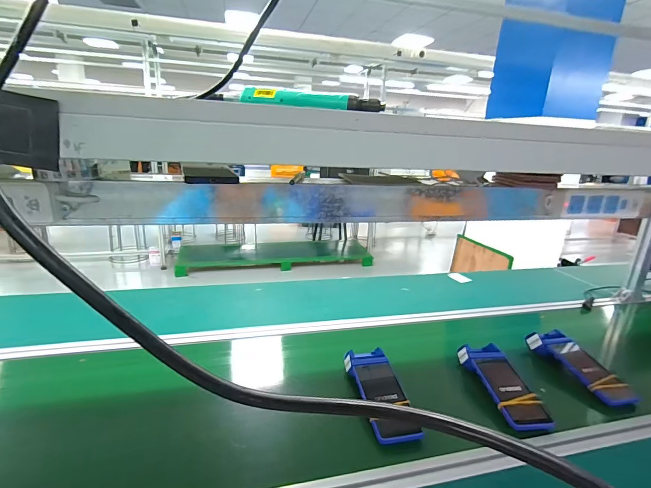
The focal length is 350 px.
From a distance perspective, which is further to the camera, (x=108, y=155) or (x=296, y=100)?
(x=296, y=100)

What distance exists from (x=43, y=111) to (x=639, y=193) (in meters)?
0.919

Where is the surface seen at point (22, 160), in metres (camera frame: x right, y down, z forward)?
(-0.277, -0.076, 0.320)

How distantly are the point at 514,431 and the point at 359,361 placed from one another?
303 millimetres

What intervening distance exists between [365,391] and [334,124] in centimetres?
50.1

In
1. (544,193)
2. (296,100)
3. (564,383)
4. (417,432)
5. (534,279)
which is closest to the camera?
(296,100)

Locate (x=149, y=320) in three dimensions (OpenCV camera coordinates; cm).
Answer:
(-49.2, 21.3, 97.9)

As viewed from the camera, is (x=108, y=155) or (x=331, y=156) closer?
(x=108, y=155)

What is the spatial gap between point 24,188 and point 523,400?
86.4 centimetres

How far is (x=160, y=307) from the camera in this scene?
1005mm

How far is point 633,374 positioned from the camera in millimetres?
1107

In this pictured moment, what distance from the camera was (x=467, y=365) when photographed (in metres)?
0.769

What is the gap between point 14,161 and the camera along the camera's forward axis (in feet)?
1.045

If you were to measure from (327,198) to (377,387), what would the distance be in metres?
0.376

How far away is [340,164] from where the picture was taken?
529 mm

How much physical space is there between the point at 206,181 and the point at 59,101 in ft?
0.637

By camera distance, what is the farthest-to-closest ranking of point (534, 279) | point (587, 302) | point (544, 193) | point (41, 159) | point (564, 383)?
point (534, 279)
point (587, 302)
point (564, 383)
point (544, 193)
point (41, 159)

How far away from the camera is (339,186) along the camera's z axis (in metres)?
0.562

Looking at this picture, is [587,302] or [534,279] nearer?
[587,302]

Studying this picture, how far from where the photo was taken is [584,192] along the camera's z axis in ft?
2.087

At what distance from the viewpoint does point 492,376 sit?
2.389ft

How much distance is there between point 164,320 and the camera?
1.010 meters

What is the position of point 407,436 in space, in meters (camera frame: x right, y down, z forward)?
(0.136, 0.321, 0.583)
